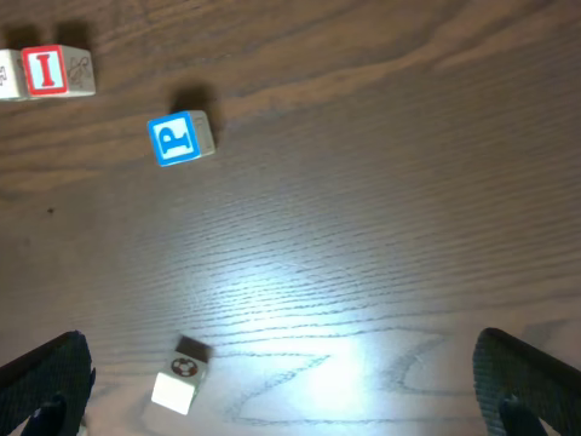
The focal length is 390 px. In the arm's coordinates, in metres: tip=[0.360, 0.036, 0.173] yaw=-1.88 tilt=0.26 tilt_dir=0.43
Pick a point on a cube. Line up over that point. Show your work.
Cube: pixel (180, 133)
Spot straight below the gripper: (325, 205)
Error right in the picture ~ -0.090 m
Error up in the picture ~ 0.049 m
Picture right, in the arm's axes = (cos(yaw), sin(yaw)) = (cos(-1.88), sin(-1.88)) = (-0.304, -0.953)
Picture up, in the arm's axes = (-sin(yaw), cos(yaw)) = (0.953, -0.304)
Move = error right * picture right + error up * picture up = -0.090 * (-0.304, -0.953) + 0.049 * (0.953, -0.304) = (0.074, 0.071) m
New position = tip + move = (0.360, 0.036) + (0.074, 0.071) = (0.434, 0.107) m
Distance to move = sqrt(0.074**2 + 0.071**2) = 0.103 m
Lined up already (within 0.02 m)? 0.103 >= 0.02, so no
